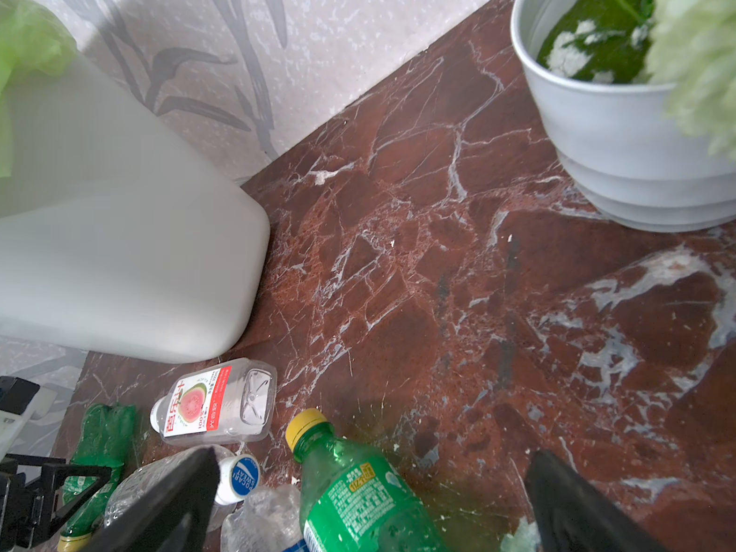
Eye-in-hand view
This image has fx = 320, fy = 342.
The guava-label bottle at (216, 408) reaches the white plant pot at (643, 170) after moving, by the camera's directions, 242 millimetres to the right, 144 millimetres up and 149 millimetres back.
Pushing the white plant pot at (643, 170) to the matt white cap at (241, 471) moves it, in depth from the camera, farther
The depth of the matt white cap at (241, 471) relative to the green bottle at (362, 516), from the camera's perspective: farther.
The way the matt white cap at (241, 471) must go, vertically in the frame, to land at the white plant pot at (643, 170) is up.
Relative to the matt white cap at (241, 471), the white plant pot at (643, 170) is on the right in the image.
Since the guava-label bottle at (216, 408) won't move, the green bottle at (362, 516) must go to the left in the image to meet it.
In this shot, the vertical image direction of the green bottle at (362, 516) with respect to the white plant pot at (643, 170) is down.
